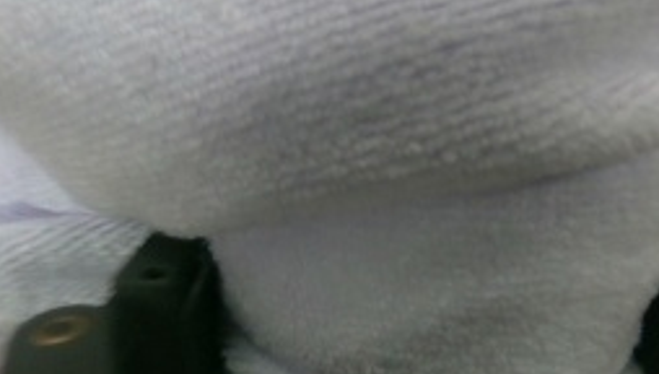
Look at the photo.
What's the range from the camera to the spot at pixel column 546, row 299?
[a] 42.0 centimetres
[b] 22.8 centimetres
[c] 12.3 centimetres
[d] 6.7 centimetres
[d]
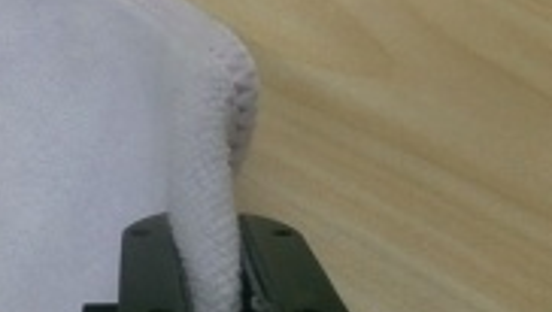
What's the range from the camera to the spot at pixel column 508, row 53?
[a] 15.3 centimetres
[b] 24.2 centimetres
[a]
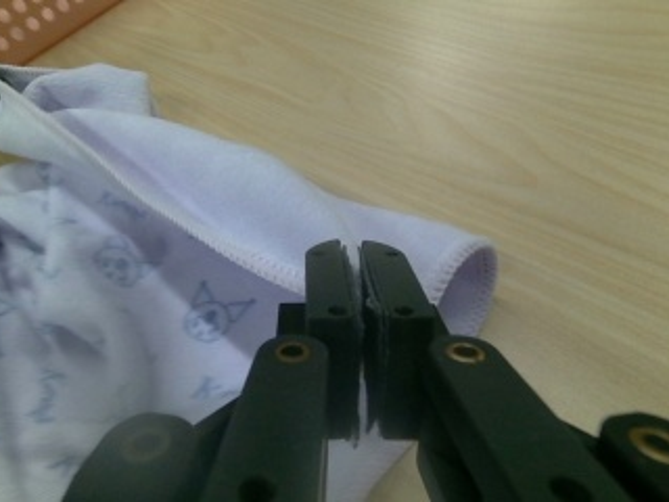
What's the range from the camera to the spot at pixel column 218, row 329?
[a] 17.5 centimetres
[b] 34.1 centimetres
[a]
